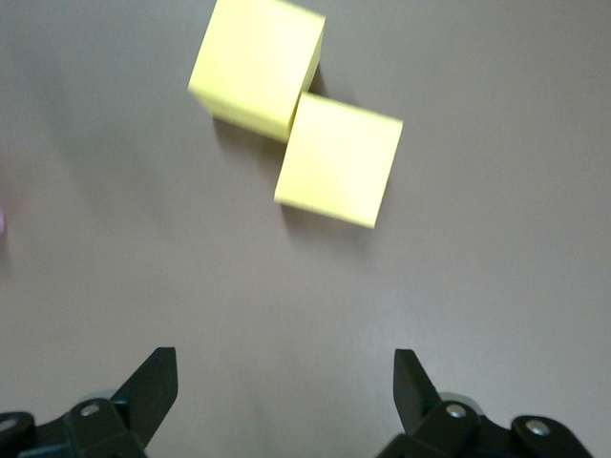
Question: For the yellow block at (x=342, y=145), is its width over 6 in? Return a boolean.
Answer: False

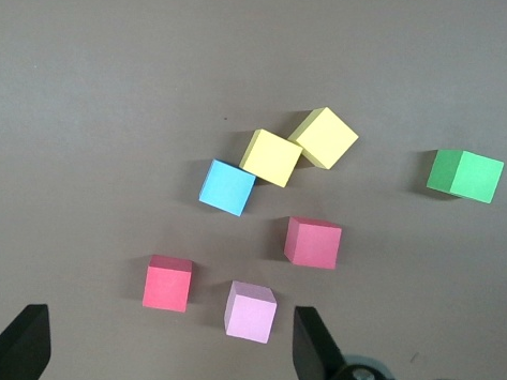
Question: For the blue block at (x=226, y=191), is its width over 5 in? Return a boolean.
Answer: False

